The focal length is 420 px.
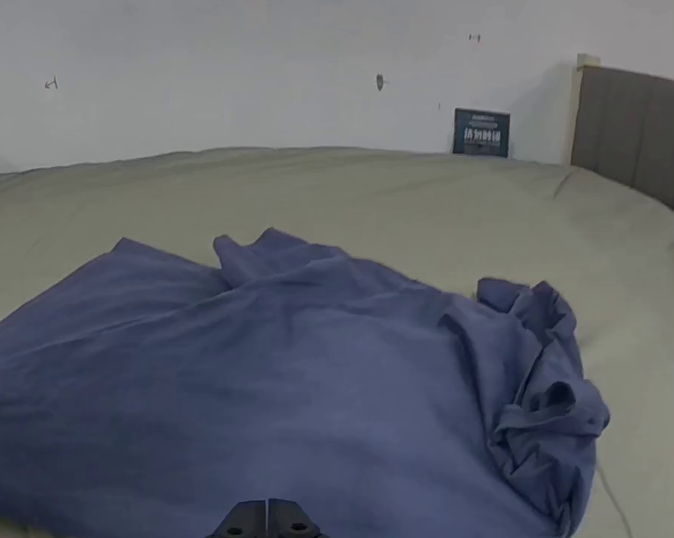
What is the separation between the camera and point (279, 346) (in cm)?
33.2

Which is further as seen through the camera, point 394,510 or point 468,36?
point 468,36

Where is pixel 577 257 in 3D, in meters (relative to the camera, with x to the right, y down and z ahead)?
(0.332, -0.025, 0.534)

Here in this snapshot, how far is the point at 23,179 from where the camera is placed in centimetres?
93.8

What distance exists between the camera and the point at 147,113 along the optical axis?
1120mm

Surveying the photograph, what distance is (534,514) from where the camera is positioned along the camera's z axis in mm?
199

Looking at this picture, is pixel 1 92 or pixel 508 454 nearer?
pixel 508 454

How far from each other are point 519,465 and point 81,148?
138.5 centimetres

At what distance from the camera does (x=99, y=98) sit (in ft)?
3.55

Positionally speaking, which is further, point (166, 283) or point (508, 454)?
point (166, 283)

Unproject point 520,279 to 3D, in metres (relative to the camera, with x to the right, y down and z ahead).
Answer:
(0.215, 0.007, 0.474)

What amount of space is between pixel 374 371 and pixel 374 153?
79.9 cm

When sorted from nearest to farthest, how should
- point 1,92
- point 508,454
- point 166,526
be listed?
point 166,526 → point 508,454 → point 1,92

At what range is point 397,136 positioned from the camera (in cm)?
120.7

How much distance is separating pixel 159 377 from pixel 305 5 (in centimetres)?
108.9

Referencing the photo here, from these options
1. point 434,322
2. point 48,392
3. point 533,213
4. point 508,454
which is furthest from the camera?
point 533,213

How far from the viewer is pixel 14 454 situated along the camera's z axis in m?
0.20

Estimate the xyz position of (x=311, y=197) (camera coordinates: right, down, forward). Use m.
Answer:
(-0.039, -0.118, 0.695)

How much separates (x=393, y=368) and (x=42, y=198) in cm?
82.7

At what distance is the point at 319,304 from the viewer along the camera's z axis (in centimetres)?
38.5

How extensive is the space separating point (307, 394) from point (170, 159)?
0.89 m

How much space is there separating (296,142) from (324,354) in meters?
0.98

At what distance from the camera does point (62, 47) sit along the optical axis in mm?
995
